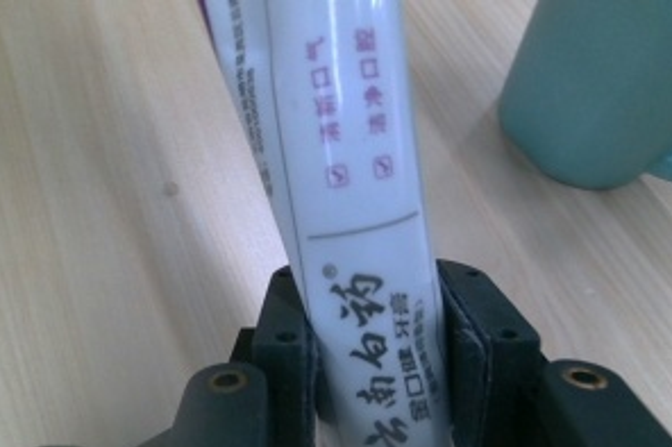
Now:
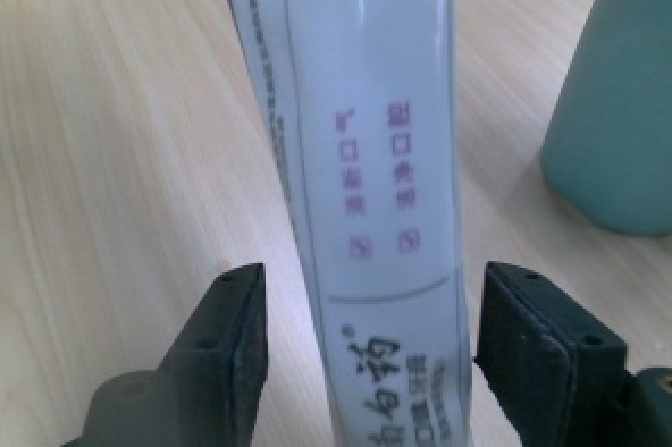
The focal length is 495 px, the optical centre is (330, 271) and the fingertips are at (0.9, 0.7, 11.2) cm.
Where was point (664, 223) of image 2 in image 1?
[606, 178]
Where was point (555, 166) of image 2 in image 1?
[509, 115]
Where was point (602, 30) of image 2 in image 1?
out of view
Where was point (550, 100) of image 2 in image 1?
[512, 47]
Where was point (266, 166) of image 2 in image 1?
[220, 89]
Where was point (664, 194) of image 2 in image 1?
[607, 145]
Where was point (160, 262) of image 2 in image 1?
[104, 180]
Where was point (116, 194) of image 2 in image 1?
[60, 106]
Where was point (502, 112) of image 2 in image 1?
[465, 55]
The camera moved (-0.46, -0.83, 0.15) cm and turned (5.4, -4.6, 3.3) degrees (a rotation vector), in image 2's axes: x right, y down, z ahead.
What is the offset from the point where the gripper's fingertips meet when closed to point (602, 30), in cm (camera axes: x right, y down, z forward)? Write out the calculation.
Same point in image 1: out of view, so can't triangulate
Depth ≈ 16.0 cm
Right of the camera ≈ 8.9 cm
Down from the camera ≈ -7.9 cm
Offset = (right, down, depth) − fingertips = (8.9, -7.9, 16.0) − (0.9, 0.7, 11.2) = (8.0, -8.6, 4.8) cm
Would the fingertips close on that exact spot? no
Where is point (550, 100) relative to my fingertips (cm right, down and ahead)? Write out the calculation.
Same point in image 1: (512, 47)
Lens distortion: small, but the parallax is too slight for a reliable depth
Depth ≈ 24.4 cm
Right of the camera = (x − centre x) × depth / focal length = (550 − 330) × 24.4 / 495 = 10.8 cm
Down from the camera = (y − centre y) × depth / focal length = (100 − 271) × 24.4 / 495 = -8.4 cm
Offset = (right, down, depth) − fingertips = (10.8, -8.4, 24.4) − (0.9, 0.7, 11.2) = (9.9, -9.1, 13.2) cm
Would the fingertips close on that exact spot? no
